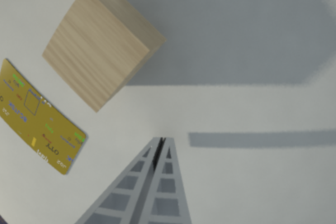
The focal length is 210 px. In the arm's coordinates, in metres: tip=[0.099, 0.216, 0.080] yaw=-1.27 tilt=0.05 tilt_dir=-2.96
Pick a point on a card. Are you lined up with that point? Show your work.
Card: at (36, 120)
Where the gripper would land: (166, 138)
Gap right in the picture ~ -0.096 m
Gap up in the picture ~ 0.007 m
Picture right, in the arm's axes = (cos(yaw), sin(yaw)) = (cos(-1.27), sin(-1.27)) = (0.296, -0.955)
Picture up, in the arm's axes = (-sin(yaw), cos(yaw)) = (0.955, 0.296)
Move = gap right * picture right + gap up * picture up = -0.096 * (0.296, -0.955) + 0.007 * (0.955, 0.296) = (-0.022, 0.094) m
Goal = tip + move = (0.099, 0.216) + (-0.022, 0.094) = (0.077, 0.310) m
Length of the move = sqrt((-0.022)**2 + 0.094**2) = 0.097 m
Lined up (within 0.02 m)? 0.097 >= 0.02, so no
